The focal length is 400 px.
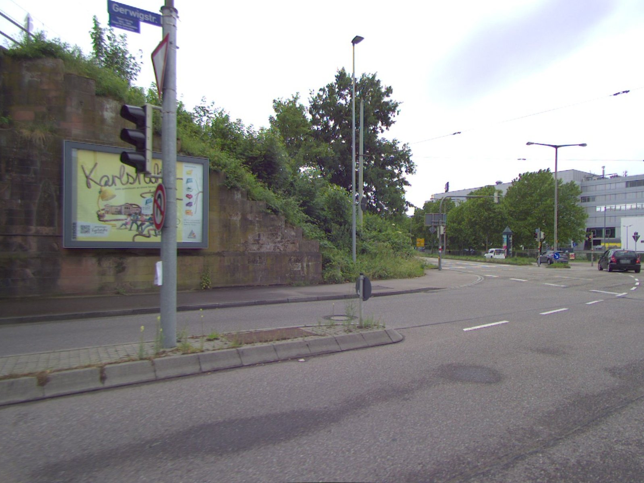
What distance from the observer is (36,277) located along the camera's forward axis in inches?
423

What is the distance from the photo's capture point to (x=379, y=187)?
41029mm

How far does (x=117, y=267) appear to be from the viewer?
11789 mm

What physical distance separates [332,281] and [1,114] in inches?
435

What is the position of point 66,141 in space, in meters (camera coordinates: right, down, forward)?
(-6.87, -2.60, 10.87)

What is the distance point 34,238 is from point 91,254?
54.3 inches

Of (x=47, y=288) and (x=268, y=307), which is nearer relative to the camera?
(x=268, y=307)

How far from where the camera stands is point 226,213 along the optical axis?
44.8 feet

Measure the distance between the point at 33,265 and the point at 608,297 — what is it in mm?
16194

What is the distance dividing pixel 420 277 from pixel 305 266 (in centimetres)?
586

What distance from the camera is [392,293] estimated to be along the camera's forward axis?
12715 mm

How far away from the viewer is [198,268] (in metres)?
13.0

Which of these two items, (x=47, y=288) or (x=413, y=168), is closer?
(x=47, y=288)

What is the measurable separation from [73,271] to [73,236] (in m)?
0.96

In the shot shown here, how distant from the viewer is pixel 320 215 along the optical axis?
18.9 m

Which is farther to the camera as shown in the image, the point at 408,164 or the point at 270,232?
the point at 408,164

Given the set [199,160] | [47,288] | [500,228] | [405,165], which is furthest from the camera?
[500,228]

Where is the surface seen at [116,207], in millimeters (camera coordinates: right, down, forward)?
(-5938, -939, 11632)

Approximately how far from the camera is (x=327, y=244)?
17.9 meters

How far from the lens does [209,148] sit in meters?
13.9

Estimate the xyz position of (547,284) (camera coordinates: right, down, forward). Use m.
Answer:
(9.01, 1.66, 15.60)

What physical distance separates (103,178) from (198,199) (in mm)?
2670

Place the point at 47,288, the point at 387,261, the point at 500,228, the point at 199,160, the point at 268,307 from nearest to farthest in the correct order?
the point at 268,307, the point at 47,288, the point at 199,160, the point at 387,261, the point at 500,228
